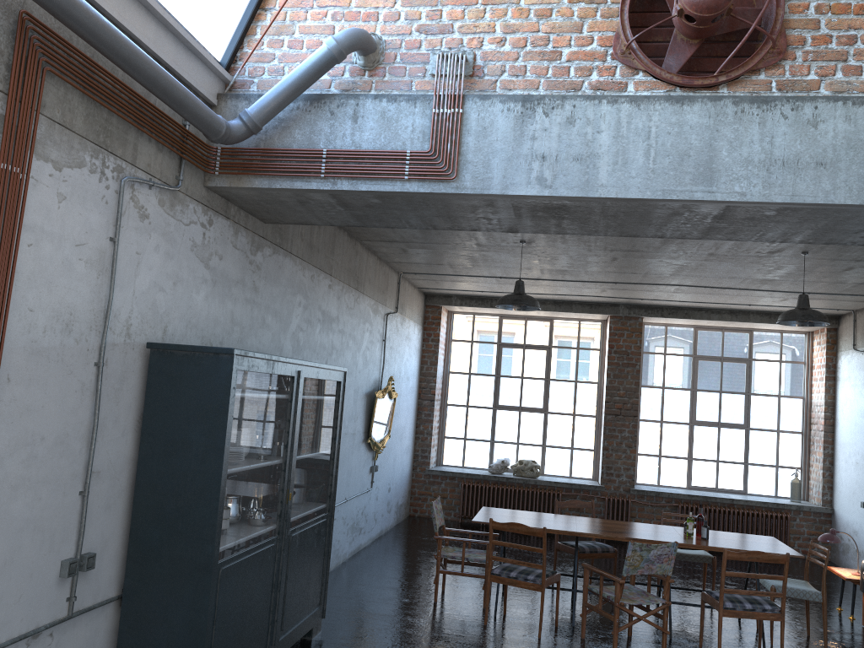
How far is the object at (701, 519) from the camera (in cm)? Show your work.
Edges: (700, 504), (699, 537)
Physical size ≈ 33.4 cm
Size in the image = √((700 - 699)² + (537 - 504)²) = 33 px
Focal length ≈ 750 px
Depth = focal length · physical size / size in the image = 750 · 33.4 / 33 = 759.1 cm
